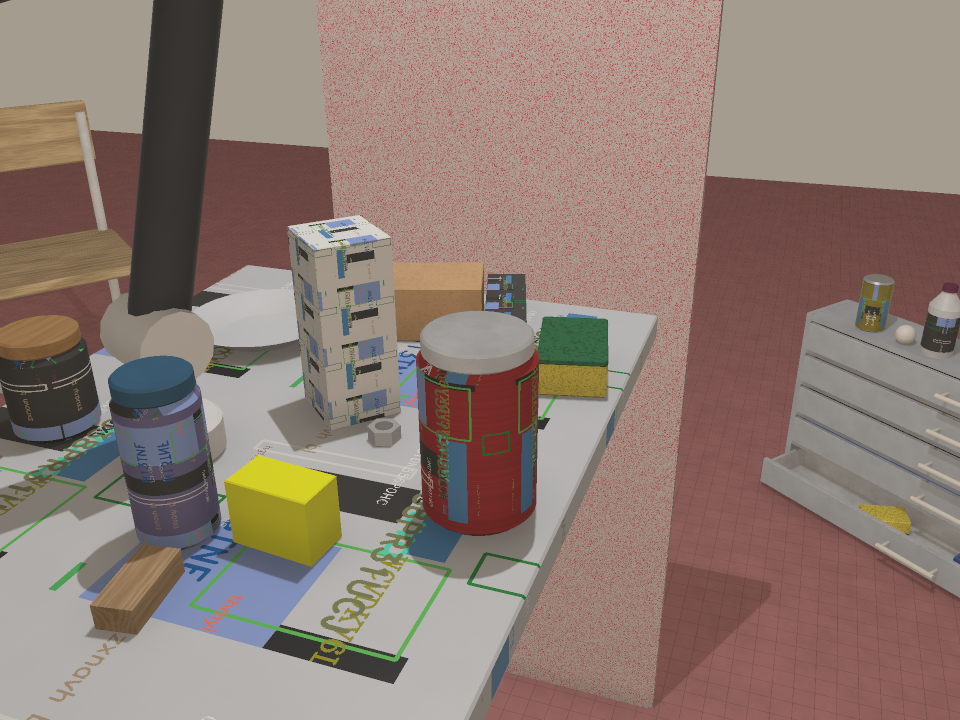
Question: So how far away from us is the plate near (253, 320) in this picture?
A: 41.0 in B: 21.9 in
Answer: A

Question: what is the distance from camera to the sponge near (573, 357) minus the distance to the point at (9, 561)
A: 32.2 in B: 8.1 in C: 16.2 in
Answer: B

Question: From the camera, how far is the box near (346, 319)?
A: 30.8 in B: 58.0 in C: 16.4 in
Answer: A

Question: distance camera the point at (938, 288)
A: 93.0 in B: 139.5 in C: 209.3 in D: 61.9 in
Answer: B

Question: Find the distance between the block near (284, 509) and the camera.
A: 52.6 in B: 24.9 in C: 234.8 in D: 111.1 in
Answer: B

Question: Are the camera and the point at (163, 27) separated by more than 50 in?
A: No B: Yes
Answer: A

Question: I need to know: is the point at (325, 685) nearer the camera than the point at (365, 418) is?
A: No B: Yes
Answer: B

